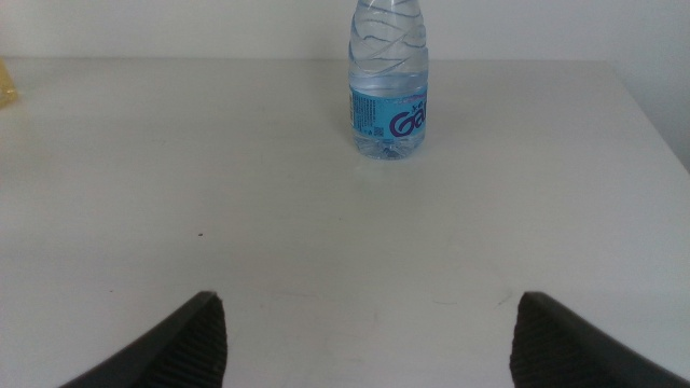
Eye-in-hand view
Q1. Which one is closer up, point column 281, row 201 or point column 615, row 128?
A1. point column 281, row 201

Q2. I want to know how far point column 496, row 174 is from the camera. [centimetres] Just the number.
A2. 40.4

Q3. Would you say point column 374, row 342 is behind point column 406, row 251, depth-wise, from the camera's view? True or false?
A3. false

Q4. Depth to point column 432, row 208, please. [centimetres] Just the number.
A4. 37.1

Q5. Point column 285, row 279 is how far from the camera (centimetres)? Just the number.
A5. 31.8

